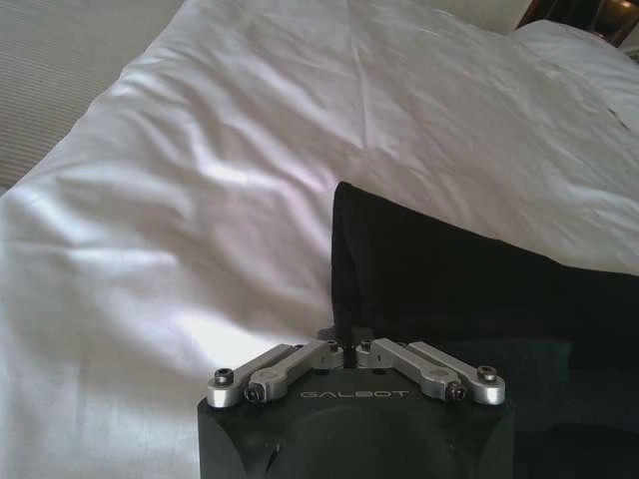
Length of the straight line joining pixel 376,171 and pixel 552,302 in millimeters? 219
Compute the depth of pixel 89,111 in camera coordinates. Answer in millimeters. 392
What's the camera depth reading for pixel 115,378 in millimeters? 212
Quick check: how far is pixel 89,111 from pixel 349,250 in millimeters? 298
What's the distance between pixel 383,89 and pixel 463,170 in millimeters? 175
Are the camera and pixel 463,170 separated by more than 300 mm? yes
